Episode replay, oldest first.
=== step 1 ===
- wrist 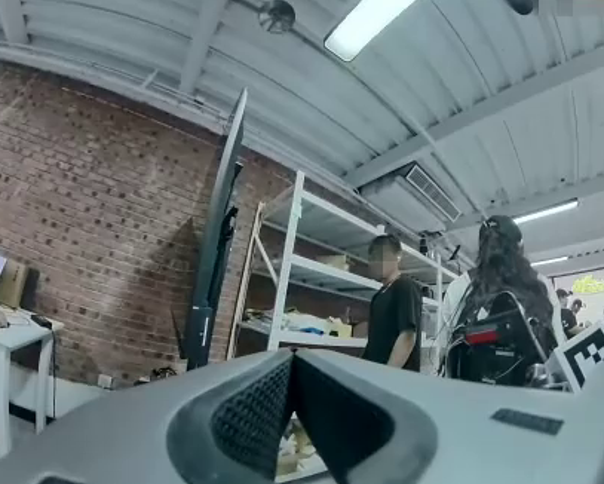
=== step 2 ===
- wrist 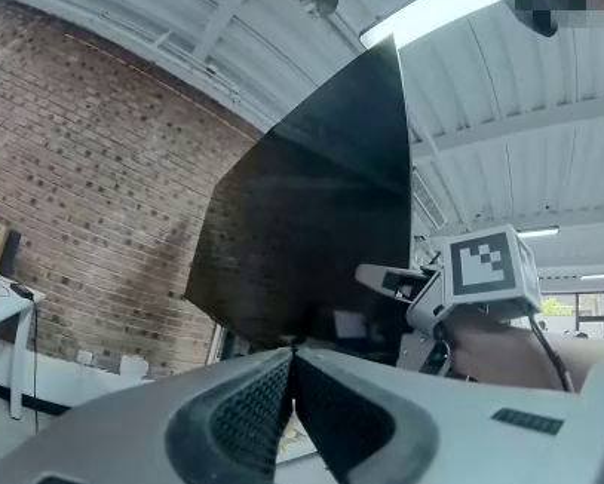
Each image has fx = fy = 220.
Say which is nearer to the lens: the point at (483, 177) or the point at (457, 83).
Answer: the point at (457, 83)
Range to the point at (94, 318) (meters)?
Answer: 0.98m
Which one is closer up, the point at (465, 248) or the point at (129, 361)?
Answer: the point at (465, 248)
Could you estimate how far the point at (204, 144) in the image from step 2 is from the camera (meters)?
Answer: 1.53m
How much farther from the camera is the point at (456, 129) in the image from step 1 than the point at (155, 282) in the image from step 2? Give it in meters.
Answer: 0.34m
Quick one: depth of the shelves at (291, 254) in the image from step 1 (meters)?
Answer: 1.22m
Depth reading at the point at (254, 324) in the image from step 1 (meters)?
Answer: 1.35m
